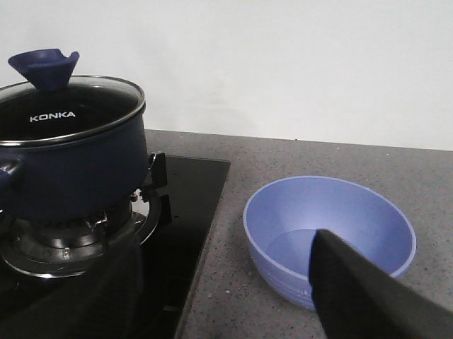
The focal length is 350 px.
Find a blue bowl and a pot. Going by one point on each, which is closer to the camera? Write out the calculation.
Blue bowl: at (285, 212), depth: about 38.0 cm
Pot: at (74, 155), depth: about 29.4 cm
Compare the depths: 29.4 < 38.0
Answer: pot
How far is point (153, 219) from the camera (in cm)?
41.2
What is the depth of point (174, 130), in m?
0.648
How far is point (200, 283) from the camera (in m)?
0.345
